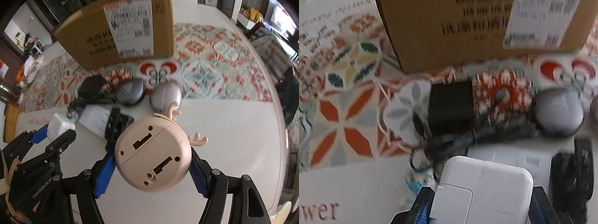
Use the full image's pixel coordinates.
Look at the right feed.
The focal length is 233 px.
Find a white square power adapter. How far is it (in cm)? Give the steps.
Position in the image: (481, 205)
Endpoints: (434, 196), (527, 216)
Span in pixels = √((527 - 434)² + (216 - 196)²) = 95 px
Real span ≈ 4.3 cm
Distance from the camera = focal length · real span / span in pixels = 233 · 4.3 / 95 = 10.5 cm
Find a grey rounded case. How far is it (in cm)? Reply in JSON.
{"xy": [557, 111], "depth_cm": 20.2}
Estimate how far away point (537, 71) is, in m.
0.260
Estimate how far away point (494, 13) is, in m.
0.202
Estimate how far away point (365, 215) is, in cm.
18.3
